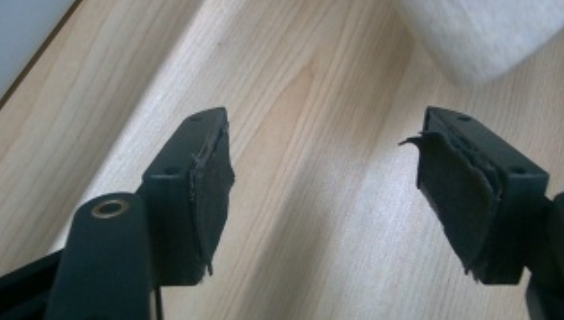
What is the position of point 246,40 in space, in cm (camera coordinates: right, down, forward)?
(-1.5, -5.2, 16.6)

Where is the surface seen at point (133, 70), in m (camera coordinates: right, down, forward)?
(-0.060, -0.036, 0.158)

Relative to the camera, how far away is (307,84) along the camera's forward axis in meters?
0.163

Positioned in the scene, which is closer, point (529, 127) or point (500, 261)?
point (500, 261)

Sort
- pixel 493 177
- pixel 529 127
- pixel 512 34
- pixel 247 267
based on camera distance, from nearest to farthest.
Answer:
1. pixel 493 177
2. pixel 512 34
3. pixel 247 267
4. pixel 529 127

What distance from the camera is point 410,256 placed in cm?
14.9

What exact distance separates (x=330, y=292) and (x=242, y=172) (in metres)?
0.055

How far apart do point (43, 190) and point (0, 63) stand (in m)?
0.047

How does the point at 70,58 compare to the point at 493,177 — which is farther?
the point at 70,58

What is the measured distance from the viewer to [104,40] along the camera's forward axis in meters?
0.160

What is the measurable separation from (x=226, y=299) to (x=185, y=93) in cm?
8.0

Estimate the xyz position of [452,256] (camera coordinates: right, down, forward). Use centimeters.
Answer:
(6.6, 3.8, 15.0)

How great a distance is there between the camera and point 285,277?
143 mm

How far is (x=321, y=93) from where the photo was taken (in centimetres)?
16.3

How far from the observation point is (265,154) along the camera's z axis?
6.06 inches

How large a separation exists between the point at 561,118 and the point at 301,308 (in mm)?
144

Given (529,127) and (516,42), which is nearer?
(516,42)

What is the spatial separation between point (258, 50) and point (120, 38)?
57 millimetres

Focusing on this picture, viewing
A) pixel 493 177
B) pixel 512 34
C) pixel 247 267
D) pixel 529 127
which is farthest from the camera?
pixel 529 127

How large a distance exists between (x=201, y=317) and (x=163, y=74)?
94 millimetres

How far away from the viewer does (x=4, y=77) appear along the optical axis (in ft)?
0.467

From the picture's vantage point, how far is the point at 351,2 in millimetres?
176

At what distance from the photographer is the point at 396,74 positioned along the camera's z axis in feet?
0.553
